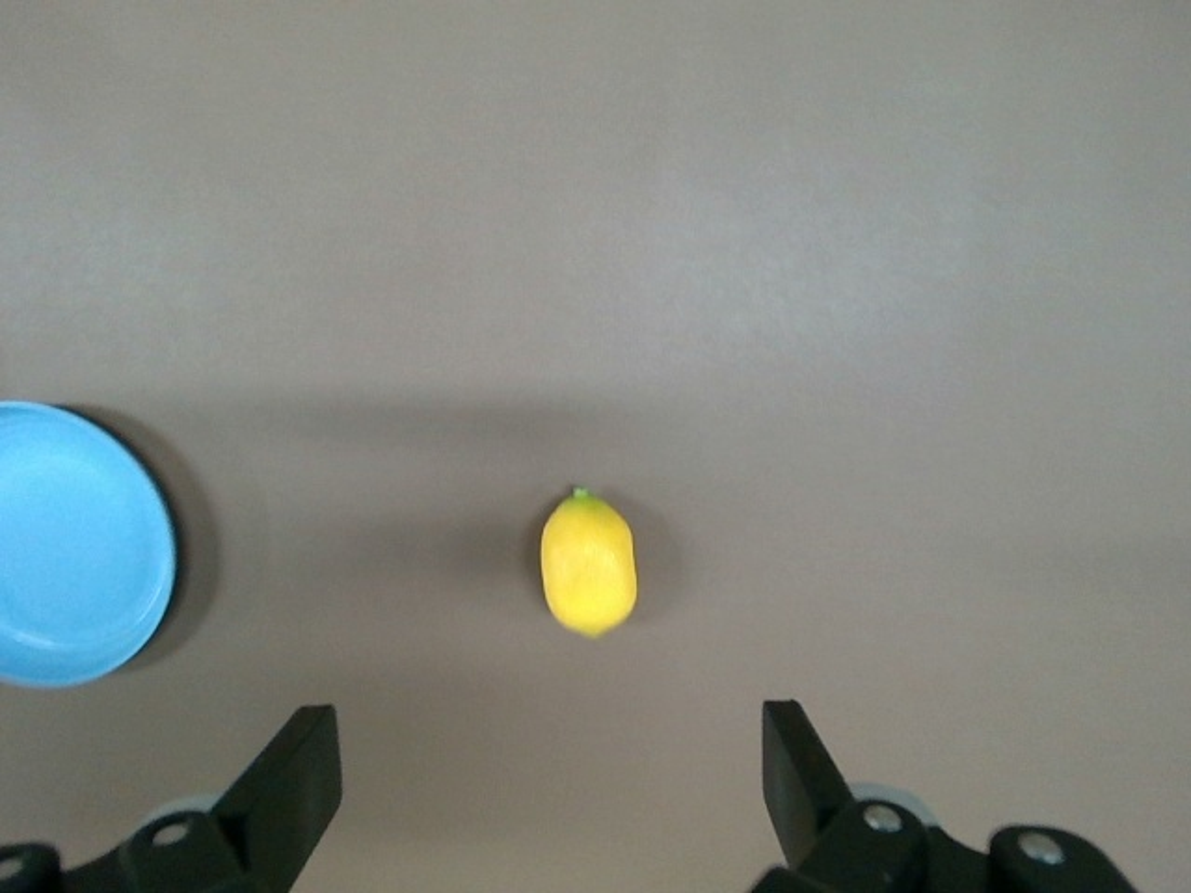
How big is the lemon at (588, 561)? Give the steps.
Physical size ~ 8.9 cm
Opposite edges: (588, 492), (588, 637)
Size in pixels = 637 - 492 = 145 px
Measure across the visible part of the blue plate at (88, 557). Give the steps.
Physical size ~ 18.0 cm
Opposite edges: (88, 421), (88, 679)
Size in pixels = 679 - 421 = 258 px
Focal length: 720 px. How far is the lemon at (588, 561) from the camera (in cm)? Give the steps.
Distance from the camera = focal length * physical size / size in pixels = 720 * 8.9 / 145 = 44.2 cm
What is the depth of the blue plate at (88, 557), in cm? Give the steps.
Distance from the camera = focal length * physical size / size in pixels = 720 * 18.0 / 258 = 50.2 cm
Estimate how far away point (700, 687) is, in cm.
49.6
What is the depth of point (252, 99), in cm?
45.2
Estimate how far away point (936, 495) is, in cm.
46.7
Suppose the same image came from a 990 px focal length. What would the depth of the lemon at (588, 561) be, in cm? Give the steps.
Distance from the camera = focal length * physical size / size in pixels = 990 * 8.9 / 145 = 60.8 cm
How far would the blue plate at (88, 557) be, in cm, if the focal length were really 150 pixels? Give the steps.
Distance from the camera = focal length * physical size / size in pixels = 150 * 18.0 / 258 = 10.5 cm
